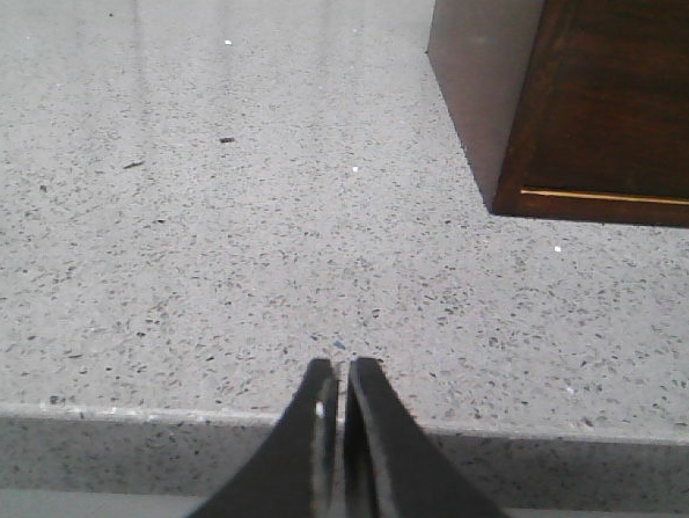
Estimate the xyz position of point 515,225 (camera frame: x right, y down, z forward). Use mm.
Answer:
(78, -15, 258)

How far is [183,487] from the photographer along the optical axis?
0.17 m

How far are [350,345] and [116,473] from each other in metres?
0.08

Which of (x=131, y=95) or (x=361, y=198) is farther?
(x=131, y=95)

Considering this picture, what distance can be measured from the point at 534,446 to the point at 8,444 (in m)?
0.15

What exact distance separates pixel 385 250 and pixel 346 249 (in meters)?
0.02

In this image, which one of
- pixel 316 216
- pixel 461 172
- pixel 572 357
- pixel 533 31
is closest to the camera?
pixel 572 357

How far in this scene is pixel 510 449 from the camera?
0.17m

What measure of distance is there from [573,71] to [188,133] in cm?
19.6

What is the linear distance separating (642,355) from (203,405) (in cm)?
14.6

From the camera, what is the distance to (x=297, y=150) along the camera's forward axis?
0.30 m

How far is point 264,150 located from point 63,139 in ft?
0.34

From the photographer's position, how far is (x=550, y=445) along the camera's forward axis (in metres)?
0.17

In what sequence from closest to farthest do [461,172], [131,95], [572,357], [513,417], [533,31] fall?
[513,417] → [572,357] → [533,31] → [461,172] → [131,95]

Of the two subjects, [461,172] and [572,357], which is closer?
[572,357]

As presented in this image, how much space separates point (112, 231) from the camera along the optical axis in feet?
0.76

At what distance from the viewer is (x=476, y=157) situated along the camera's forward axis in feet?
0.96

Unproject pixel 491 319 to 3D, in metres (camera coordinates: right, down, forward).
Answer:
(0.053, 0.022, 0.206)

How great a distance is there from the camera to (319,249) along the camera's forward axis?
0.763 ft

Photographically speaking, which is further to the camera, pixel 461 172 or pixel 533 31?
pixel 461 172

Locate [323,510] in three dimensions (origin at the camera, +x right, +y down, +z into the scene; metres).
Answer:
(-0.002, 0.028, 0.066)

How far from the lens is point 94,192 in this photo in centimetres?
25.5

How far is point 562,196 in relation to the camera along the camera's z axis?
0.840ft
